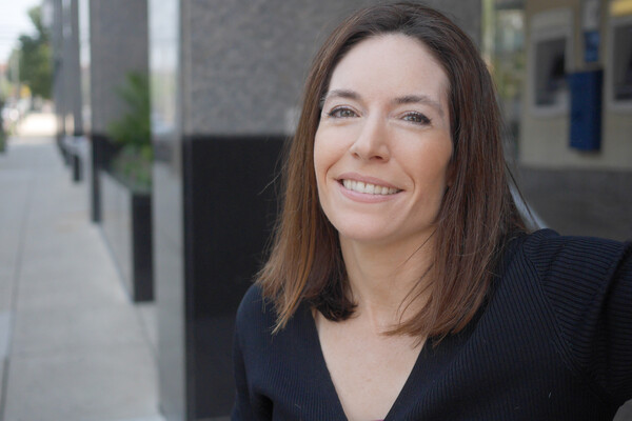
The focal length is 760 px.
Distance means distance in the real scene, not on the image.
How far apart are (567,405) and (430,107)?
0.62m

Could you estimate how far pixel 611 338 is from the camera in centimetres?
135

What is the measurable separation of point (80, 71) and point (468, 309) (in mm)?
12021

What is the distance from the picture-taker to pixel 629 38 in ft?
32.5

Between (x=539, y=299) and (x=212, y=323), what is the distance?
7.54ft

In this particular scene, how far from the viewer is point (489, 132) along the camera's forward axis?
1.56 m

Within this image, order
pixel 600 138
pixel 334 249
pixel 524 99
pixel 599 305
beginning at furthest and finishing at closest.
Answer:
1. pixel 524 99
2. pixel 600 138
3. pixel 334 249
4. pixel 599 305

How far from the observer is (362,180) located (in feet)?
5.09

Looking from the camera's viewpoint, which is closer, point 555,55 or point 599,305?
point 599,305

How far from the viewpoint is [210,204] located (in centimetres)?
346

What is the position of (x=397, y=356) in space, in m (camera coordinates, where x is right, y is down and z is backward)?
(0.17, 0.31, -1.61)

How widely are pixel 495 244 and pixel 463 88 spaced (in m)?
0.32

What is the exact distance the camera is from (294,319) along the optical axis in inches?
69.0

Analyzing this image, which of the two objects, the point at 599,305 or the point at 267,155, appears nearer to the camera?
the point at 599,305

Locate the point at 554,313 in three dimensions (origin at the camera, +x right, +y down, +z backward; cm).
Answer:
(44, 19, -139)

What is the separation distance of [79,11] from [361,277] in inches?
404

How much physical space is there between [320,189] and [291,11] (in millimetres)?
2099

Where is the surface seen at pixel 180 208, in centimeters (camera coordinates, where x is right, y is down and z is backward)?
(-62, -1, -349)

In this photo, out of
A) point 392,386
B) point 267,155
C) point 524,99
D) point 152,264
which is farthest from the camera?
point 524,99

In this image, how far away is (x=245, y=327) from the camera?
1.82m

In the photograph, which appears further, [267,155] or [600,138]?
[600,138]

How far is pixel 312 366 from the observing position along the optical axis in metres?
1.64

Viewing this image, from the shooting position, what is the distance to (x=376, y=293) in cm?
168
